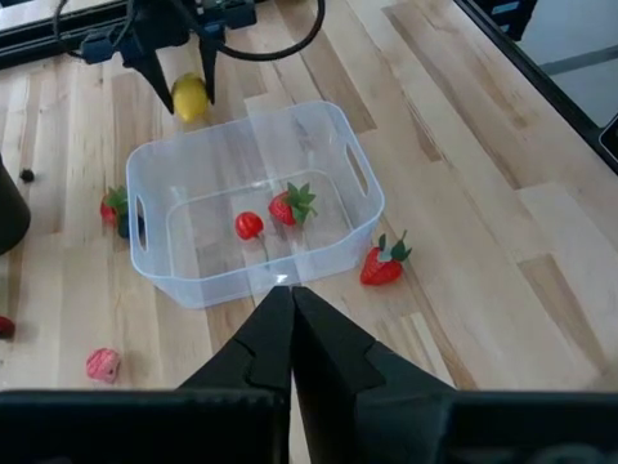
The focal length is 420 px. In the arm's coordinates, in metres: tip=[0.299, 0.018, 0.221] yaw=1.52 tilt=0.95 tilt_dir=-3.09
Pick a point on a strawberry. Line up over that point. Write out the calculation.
Strawberry: at (383, 262)
Spot straight below the gripper: (321, 440)
Error right in the picture ≈ 0.061 m
Error up in the picture ≈ 0.132 m
Picture right, in the arm's axes = (cos(yaw), sin(yaw)) = (cos(1.52), sin(1.52)) = (0.051, 0.999)
Picture up, in the arm's axes = (-sin(yaw), cos(yaw)) = (-0.999, 0.051)
Move = error right · picture right + error up · picture up = 0.061 · (0.051, 0.999) + 0.132 · (-0.999, 0.051) = (-0.129, 0.068) m
Target = tip + move = (0.299, 0.018) + (-0.129, 0.068) = (0.170, 0.086) m
Length of the move = √((-0.129)² + 0.068²) = 0.146 m
Lined up to begin with (within 0.02 m)? 0.146 ≥ 0.02, so no
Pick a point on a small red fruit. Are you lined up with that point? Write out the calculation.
Small red fruit: at (249, 221)
Spot straight below the gripper: (321, 440)
Error right in the picture ≈ -0.052 m
Error up in the picture ≈ 0.186 m
Picture right, in the arm's axes = (cos(yaw), sin(yaw)) = (cos(1.52), sin(1.52)) = (0.051, 0.999)
Picture up, in the arm's axes = (-sin(yaw), cos(yaw)) = (-0.999, 0.051)
Move = error right · picture right + error up · picture up = -0.052 · (0.051, 0.999) + 0.186 · (-0.999, 0.051) = (-0.188, -0.042) m
Target = tip + move = (0.299, 0.018) + (-0.188, -0.042) = (0.111, -0.024) m
Length of the move = √((-0.188)² + (-0.042)²) = 0.193 m
Lined up (within 0.02 m)? 0.193 ≥ 0.02, so no
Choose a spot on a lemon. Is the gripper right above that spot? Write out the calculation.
Lemon: at (188, 92)
Spot straight below the gripper: (321, 440)
Error right in the picture ≈ -0.115 m
Error up in the picture ≈ 0.341 m
Picture right, in the arm's axes = (cos(yaw), sin(yaw)) = (cos(1.52), sin(1.52)) = (0.051, 0.999)
Picture up, in the arm's axes = (-sin(yaw), cos(yaw)) = (-0.999, 0.051)
Move = error right · picture right + error up · picture up = -0.115 · (0.051, 0.999) + 0.341 · (-0.999, 0.051) = (-0.347, -0.097) m
Target = tip + move = (0.299, 0.018) + (-0.347, -0.097) = (-0.048, -0.079) m
Length of the move = √((-0.347)² + (-0.097)²) = 0.360 m
Lined up (within 0.02 m)? 0.360 ≥ 0.02, so no
